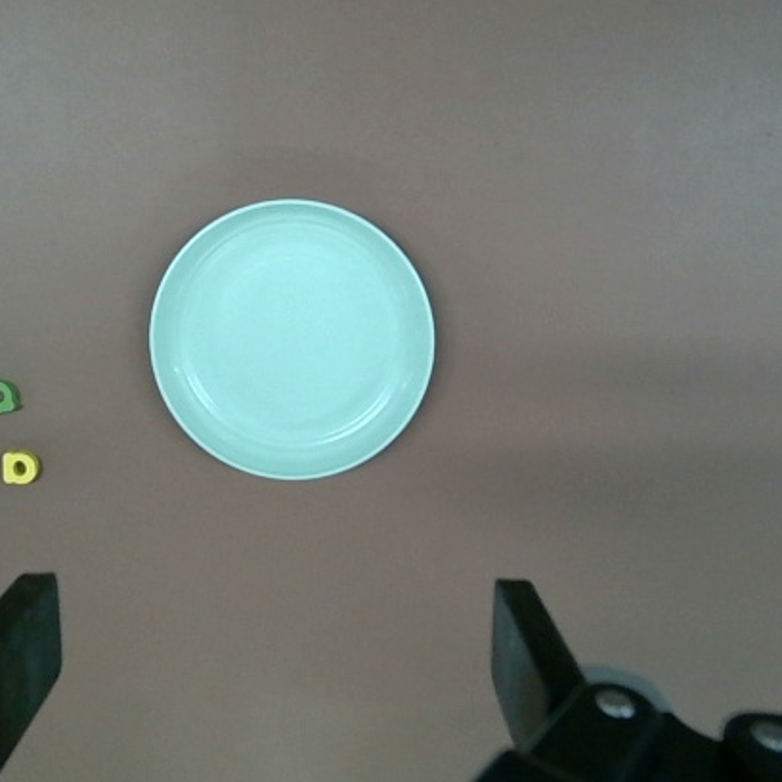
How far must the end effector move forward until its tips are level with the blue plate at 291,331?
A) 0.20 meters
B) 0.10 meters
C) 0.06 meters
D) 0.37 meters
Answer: D)
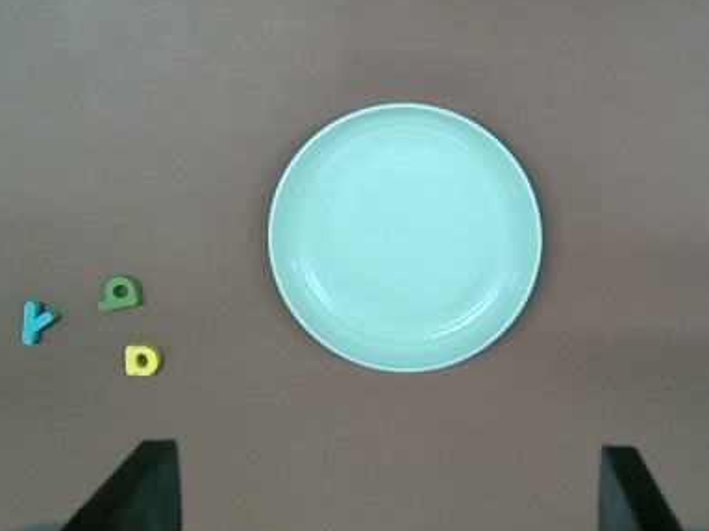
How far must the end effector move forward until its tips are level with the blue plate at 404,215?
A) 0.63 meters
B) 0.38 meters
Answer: B)
